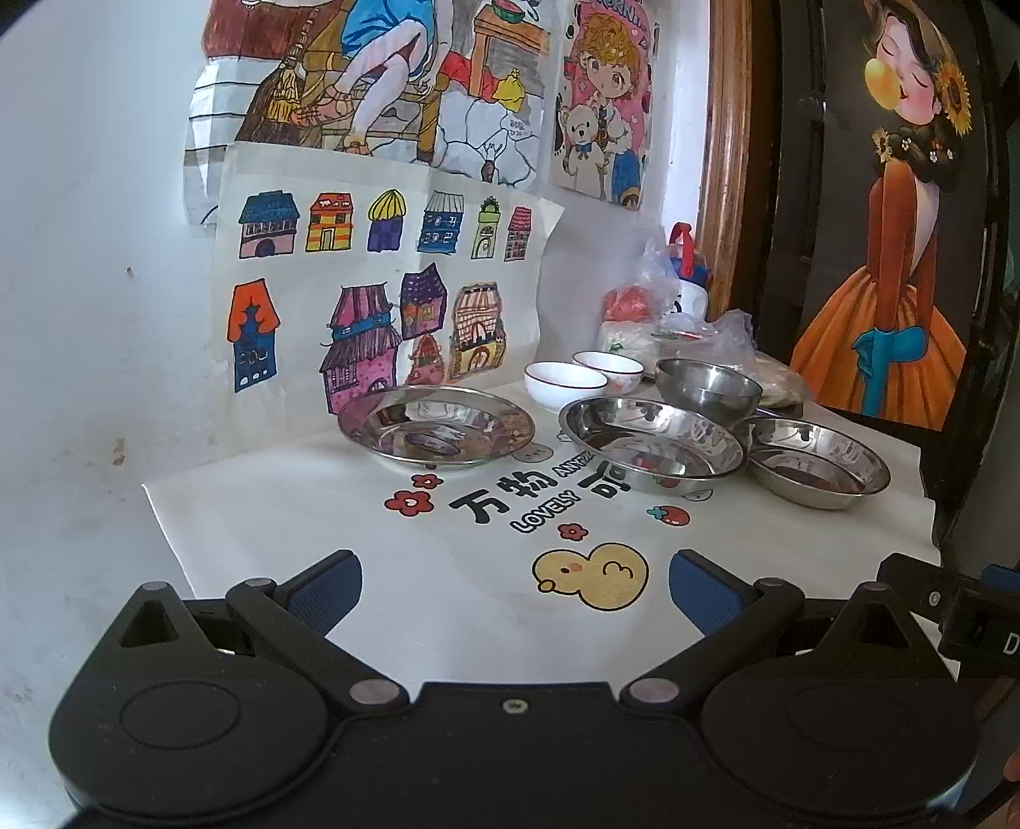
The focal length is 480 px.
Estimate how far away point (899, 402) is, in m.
0.927
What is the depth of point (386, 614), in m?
0.219
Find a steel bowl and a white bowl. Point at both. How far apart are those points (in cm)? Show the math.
Steel bowl: at (816, 467), depth ≈ 40.6 cm
White bowl: at (554, 387), depth ≈ 45.9 cm
Offset across the image ≈ 27.3 cm
Depth offset = 45.9 - 40.6 = 5.3 cm
Total distance = √(offset across the image² + depth offset²) = √(27.3² + 5.3²) = 27.8 cm
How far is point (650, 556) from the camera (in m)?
0.286
